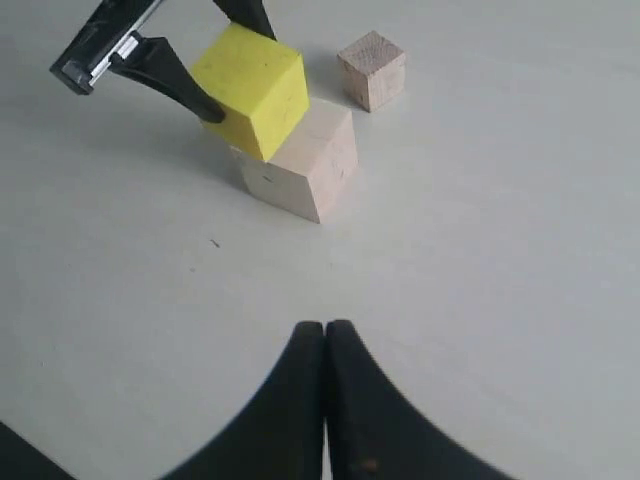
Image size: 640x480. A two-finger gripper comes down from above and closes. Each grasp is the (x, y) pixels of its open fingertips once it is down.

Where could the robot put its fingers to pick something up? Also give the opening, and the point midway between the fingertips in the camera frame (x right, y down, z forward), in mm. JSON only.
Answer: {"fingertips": [[335, 88], [412, 68]], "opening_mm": 84, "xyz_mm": [58, -151, 522]}

